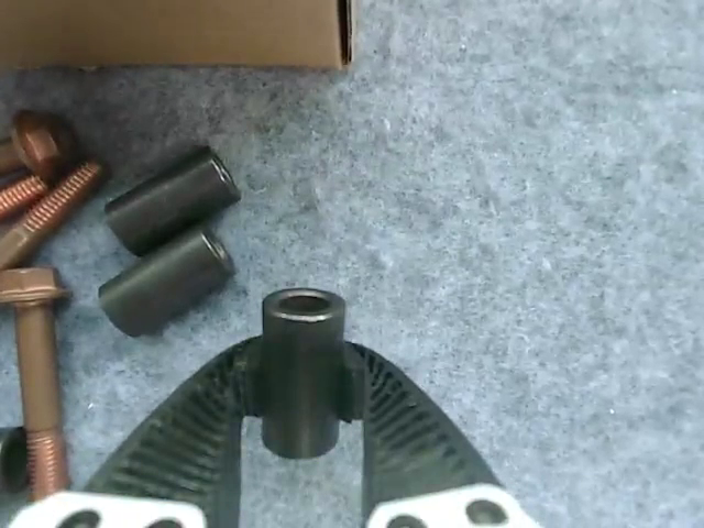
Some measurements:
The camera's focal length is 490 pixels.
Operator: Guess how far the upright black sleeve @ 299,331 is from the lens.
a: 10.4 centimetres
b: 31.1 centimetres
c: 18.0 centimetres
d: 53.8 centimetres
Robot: a
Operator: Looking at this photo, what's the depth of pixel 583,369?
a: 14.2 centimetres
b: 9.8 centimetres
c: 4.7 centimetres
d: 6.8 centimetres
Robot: a
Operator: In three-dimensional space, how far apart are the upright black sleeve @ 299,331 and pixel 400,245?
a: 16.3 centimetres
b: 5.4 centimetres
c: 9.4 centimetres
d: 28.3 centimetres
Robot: b
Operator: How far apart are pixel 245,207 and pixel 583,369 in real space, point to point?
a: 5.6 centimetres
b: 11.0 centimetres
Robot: b
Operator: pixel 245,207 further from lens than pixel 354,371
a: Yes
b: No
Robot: a
